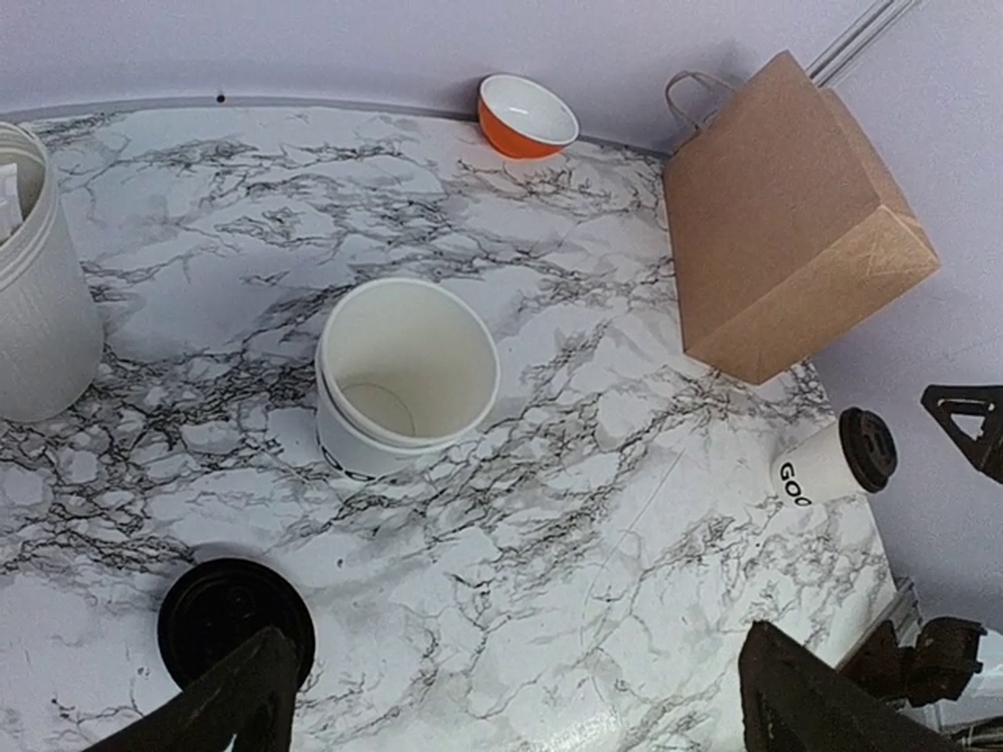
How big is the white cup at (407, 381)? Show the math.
Actual span ≈ 9.1 cm
Opposite edges: (405, 279), (410, 459)
Span in the image = √((410 − 405)² + (459 − 279)²) = 180 px
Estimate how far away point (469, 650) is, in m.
0.317
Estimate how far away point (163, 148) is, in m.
0.364
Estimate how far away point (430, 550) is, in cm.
33.6
